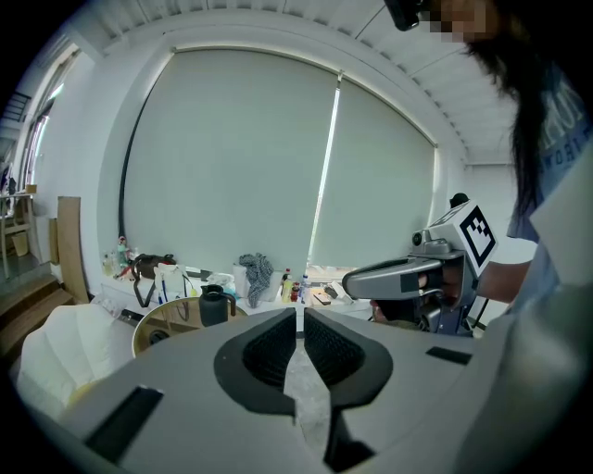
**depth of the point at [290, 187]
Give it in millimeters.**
1012

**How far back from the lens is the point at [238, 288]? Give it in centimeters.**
93.8

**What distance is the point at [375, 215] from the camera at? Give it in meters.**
1.267

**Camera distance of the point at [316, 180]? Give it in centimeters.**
105.3

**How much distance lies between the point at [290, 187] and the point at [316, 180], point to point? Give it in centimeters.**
21.7

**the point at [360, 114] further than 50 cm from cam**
yes

